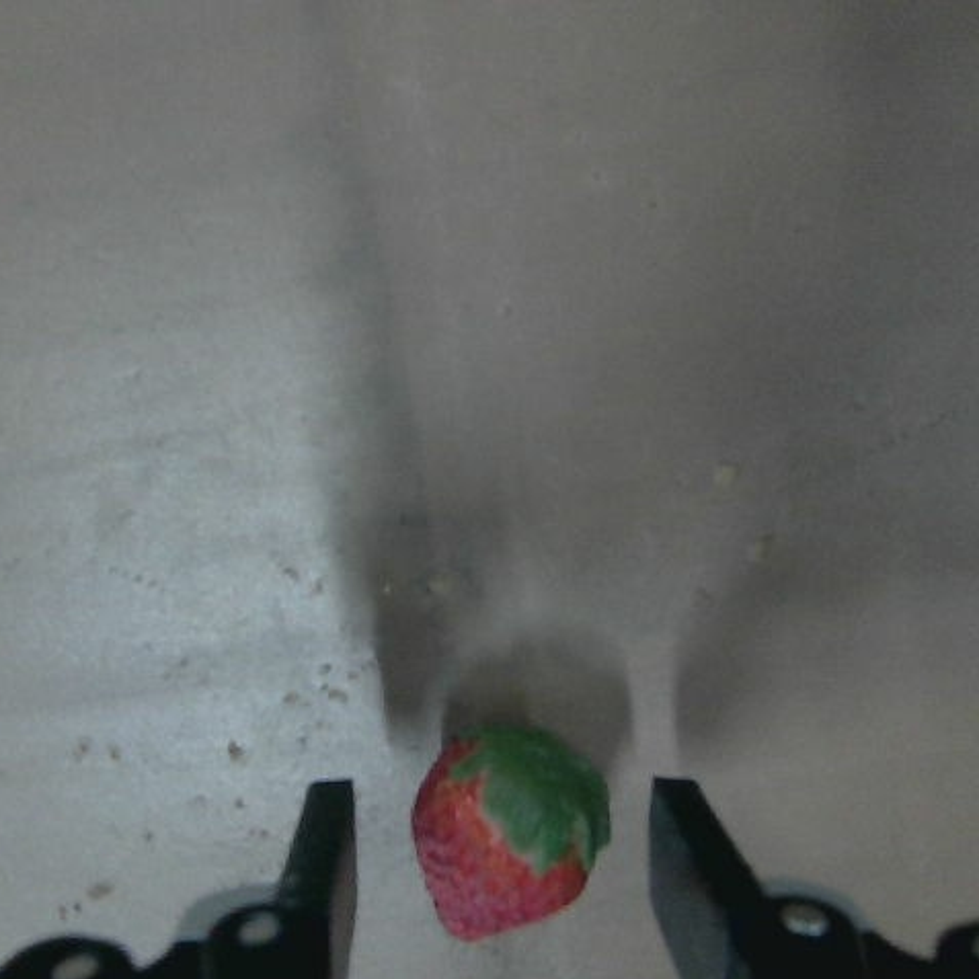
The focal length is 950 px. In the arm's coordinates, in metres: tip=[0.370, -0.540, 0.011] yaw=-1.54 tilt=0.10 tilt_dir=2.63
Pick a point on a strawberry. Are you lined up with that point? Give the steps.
Strawberry: pixel (512, 809)
Going straight down, the gripper lands at: (502, 838)
Gap right in the picture ~ 0.001 m
Gap up in the picture ~ 0.010 m
Picture right, in the arm's axes = (cos(yaw), sin(yaw)) = (cos(-1.54), sin(-1.54)) = (0.031, -1.000)
Picture up, in the arm's axes = (-sin(yaw), cos(yaw)) = (1.000, 0.031)
Move = gap right * picture right + gap up * picture up = 0.001 * (0.031, -1.000) + 0.010 * (1.000, 0.031) = (0.010, -0.001) m
Goal = tip + move = (0.370, -0.540) + (0.010, -0.001) = (0.380, -0.541) m
Distance to move = sqrt(0.010**2 + (-0.001)**2) = 0.010 m
Lined up (within 0.02 m)? 0.010 < 0.02, so yes
